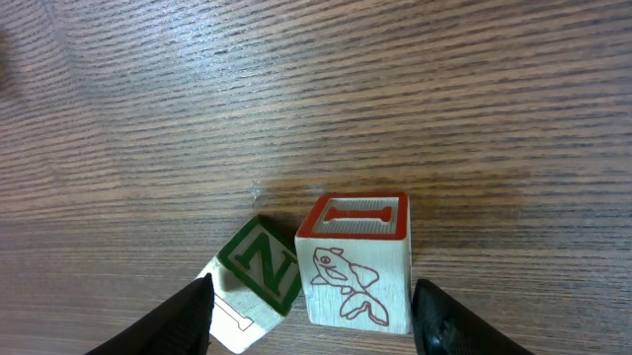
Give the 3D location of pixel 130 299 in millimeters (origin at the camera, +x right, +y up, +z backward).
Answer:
(-96, -65, -167)

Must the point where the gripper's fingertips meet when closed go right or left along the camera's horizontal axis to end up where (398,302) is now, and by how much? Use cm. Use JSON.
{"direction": "right", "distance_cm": 2.3}

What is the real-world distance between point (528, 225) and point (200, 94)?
0.116 meters

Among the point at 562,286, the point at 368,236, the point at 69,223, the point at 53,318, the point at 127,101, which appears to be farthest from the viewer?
the point at 53,318

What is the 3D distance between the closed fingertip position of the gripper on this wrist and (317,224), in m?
0.022

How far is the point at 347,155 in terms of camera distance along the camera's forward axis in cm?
10.6

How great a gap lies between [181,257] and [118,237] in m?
0.034

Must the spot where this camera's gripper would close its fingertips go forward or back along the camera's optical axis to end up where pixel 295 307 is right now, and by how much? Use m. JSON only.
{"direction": "forward", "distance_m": 0.042}

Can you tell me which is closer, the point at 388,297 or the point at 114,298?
the point at 388,297

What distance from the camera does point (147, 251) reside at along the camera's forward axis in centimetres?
15.0

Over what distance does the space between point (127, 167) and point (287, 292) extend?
0.087 metres

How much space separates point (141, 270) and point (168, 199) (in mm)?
48

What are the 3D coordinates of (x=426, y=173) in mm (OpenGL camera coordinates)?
(36, 1, -101)

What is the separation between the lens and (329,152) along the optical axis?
10.7cm

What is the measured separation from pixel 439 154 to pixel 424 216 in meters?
0.022

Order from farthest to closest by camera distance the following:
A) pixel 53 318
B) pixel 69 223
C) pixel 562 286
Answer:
1. pixel 53 318
2. pixel 69 223
3. pixel 562 286

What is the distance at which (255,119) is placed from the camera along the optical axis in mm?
111

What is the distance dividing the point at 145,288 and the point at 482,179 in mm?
160

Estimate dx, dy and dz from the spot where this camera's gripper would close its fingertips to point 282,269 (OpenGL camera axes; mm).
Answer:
(-10, 2, -17)

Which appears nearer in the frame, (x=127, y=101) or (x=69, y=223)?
(x=127, y=101)

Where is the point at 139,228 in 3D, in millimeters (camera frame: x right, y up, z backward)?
(-79, -24, -146)

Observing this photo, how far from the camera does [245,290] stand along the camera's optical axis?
98mm

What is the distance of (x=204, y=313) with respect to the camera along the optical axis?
0.089 meters

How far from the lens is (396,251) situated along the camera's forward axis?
0.260 feet

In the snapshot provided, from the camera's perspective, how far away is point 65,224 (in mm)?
160

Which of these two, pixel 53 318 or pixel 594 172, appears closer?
pixel 594 172

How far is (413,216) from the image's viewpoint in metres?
0.107
